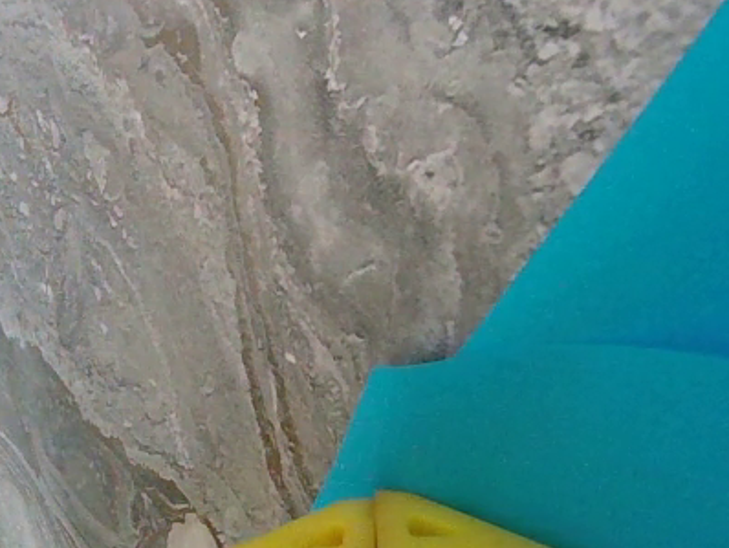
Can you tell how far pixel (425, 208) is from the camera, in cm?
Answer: 8.2
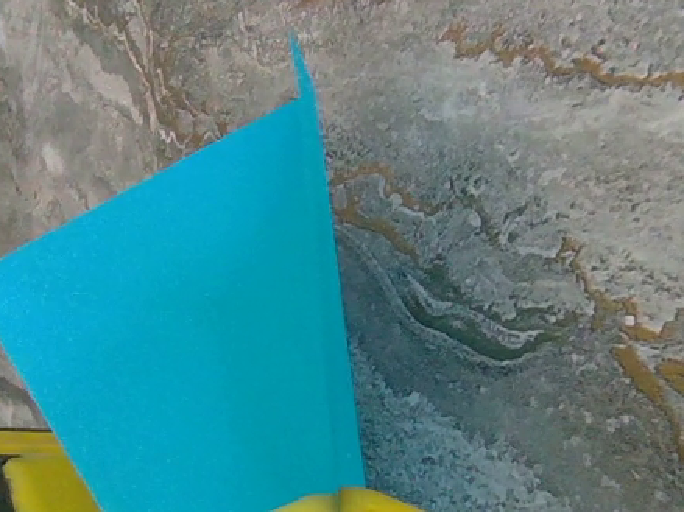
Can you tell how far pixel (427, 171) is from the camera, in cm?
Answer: 12.3
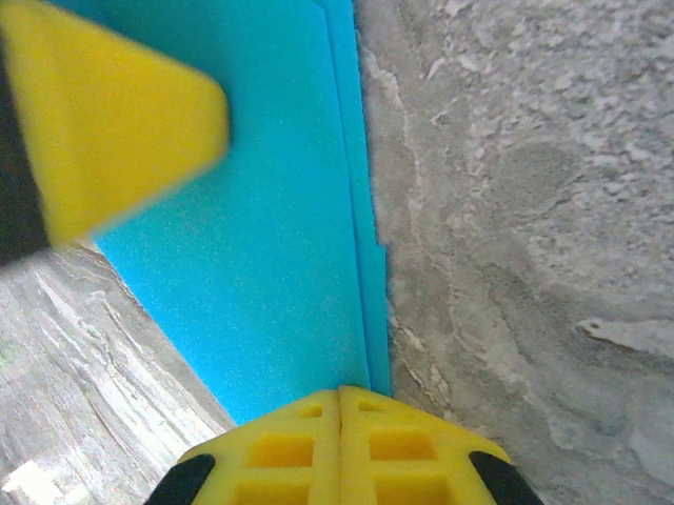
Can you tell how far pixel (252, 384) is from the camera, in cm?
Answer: 10.9
